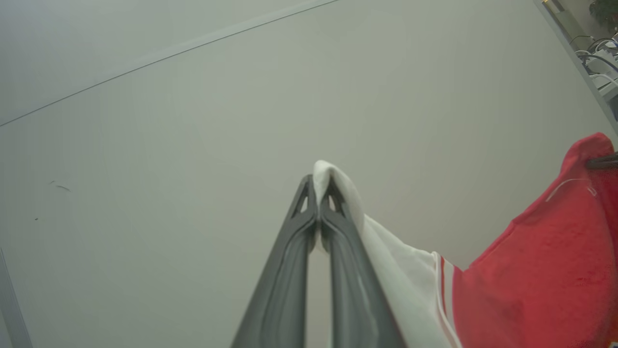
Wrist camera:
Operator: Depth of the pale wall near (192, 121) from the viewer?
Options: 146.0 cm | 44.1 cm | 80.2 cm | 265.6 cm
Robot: 44.1 cm
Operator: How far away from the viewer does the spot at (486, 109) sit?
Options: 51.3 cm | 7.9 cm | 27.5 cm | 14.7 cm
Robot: 51.3 cm
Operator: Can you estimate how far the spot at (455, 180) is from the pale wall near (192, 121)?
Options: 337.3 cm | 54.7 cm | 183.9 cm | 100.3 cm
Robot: 54.7 cm
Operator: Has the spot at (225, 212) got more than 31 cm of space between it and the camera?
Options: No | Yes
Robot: Yes
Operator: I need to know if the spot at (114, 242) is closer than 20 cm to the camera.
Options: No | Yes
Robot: No
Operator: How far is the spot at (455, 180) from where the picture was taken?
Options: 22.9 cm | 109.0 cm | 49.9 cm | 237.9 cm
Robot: 49.9 cm
